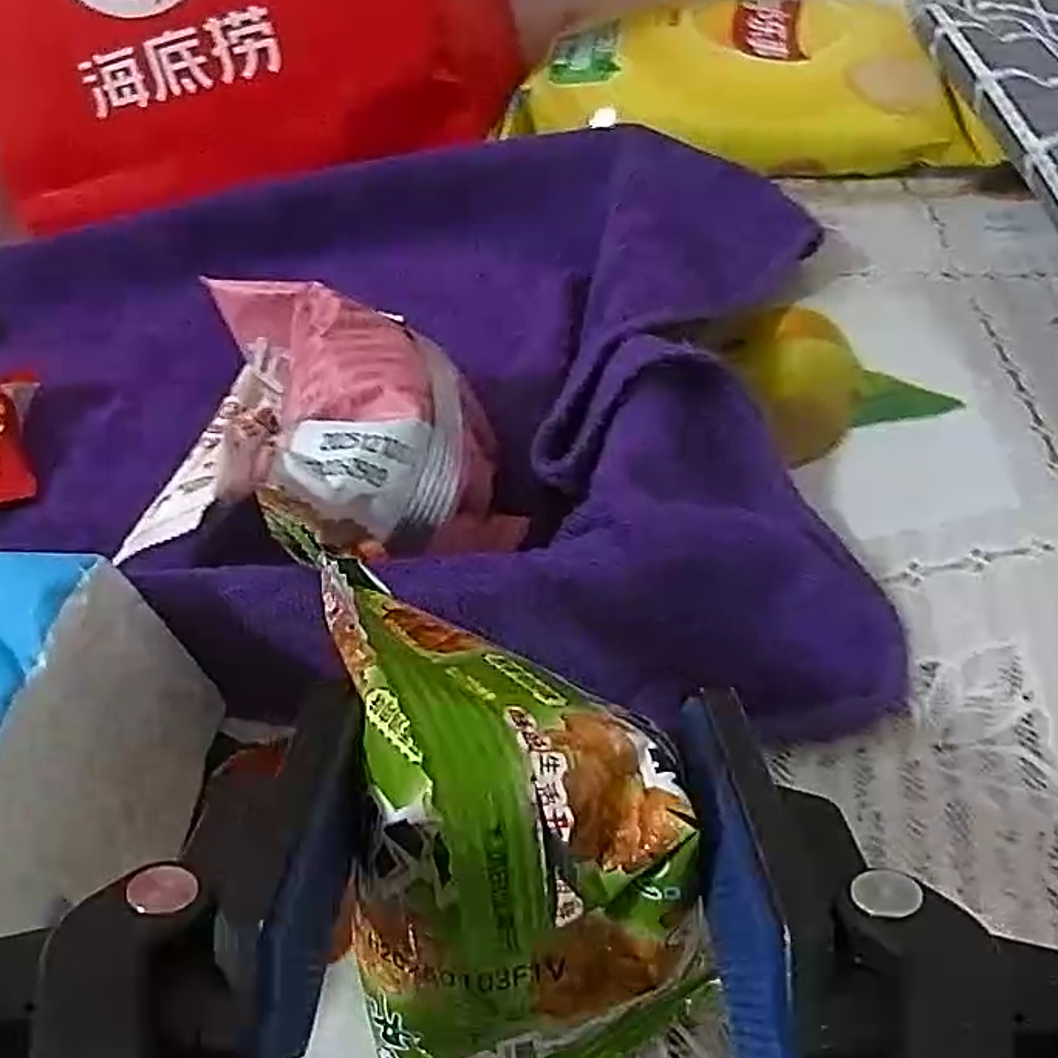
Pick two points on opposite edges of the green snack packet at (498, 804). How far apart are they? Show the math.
Actual size ≈ 3.3 cm
Opposite edges: (375, 829), (678, 768)
Size in pixels = √((678 - 375)² + (829 - 768)²) = 309 px
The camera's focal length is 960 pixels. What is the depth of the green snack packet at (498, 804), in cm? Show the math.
Depth = focal length × actual size / size in pixels = 960 × 3.3 / 309 = 10.3 cm
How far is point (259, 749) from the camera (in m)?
0.189
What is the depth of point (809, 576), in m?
0.171
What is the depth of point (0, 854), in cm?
12.2
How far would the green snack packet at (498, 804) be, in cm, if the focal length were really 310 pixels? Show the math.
Depth = focal length × actual size / size in pixels = 310 × 3.3 / 309 = 3.3 cm
